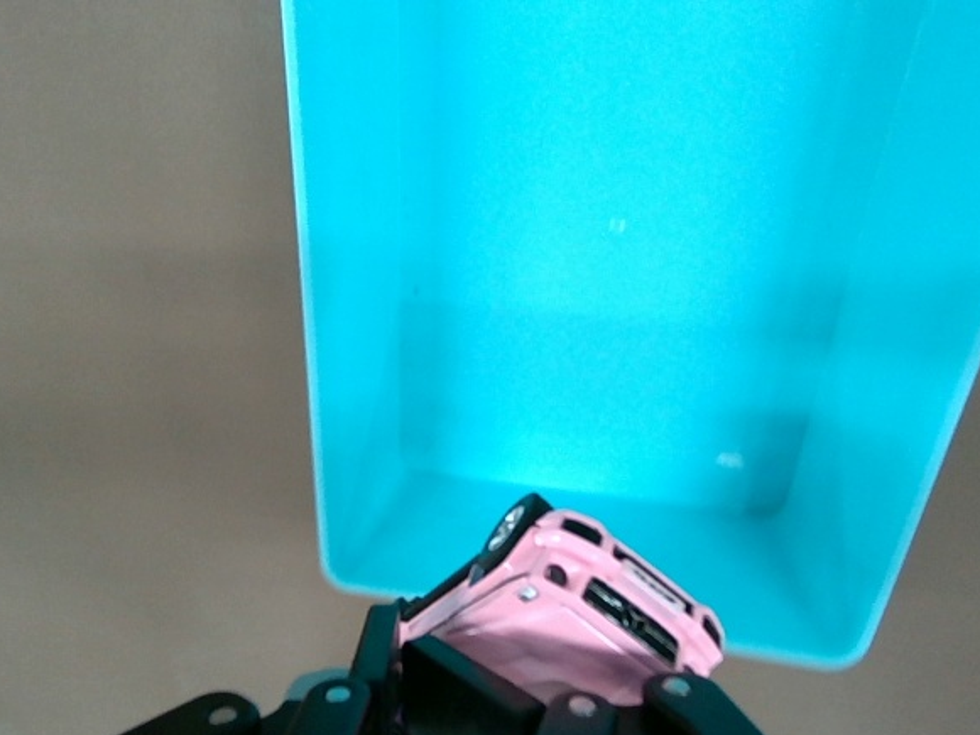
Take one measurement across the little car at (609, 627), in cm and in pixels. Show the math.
Physical size: about 5.9 cm
Edge pixels: (466, 566), (710, 670)
Size in the image = sqrt((710 - 466)^2 + (670 - 566)^2) = 265 px
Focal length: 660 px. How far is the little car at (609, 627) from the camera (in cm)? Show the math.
Distance = focal length * physical size / size in the image = 660 * 5.9 / 265 = 14.7 cm
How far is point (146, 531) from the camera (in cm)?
46.6
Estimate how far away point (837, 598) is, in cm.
29.4
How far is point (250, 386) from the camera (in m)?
0.398
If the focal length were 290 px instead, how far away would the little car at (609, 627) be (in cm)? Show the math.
Distance = focal length * physical size / size in the image = 290 * 5.9 / 265 = 6.5 cm
